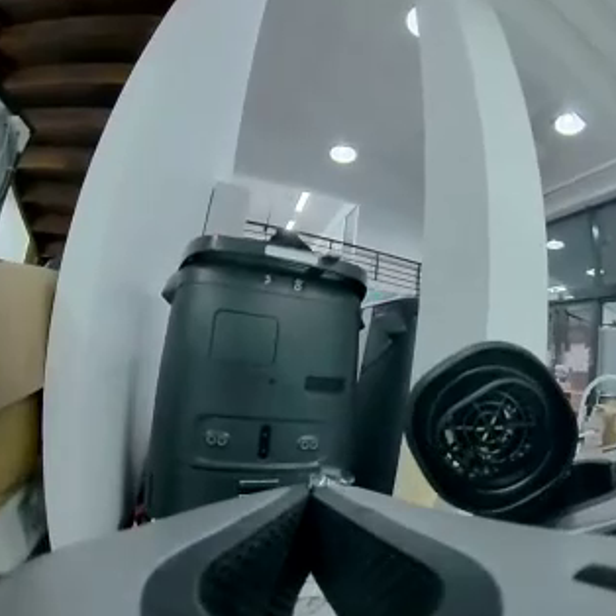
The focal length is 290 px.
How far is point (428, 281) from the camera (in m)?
0.708
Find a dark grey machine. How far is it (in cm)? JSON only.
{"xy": [259, 379], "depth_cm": 71.0}
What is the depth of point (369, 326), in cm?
118.0
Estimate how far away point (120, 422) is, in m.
0.785
